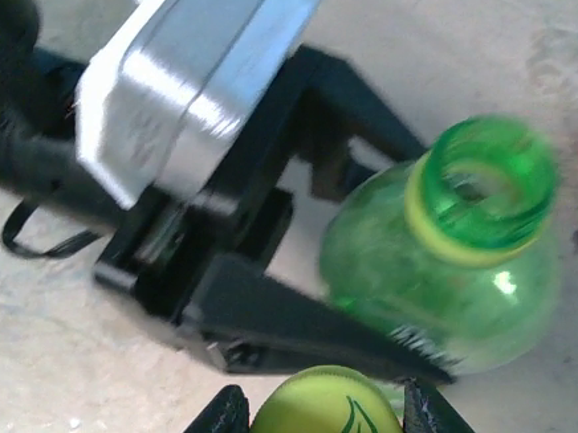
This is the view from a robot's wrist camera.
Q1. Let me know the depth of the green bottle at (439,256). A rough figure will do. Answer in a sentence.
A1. The green bottle at (439,256) is at a depth of 12 cm.

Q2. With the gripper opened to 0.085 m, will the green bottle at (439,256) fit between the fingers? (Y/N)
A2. Y

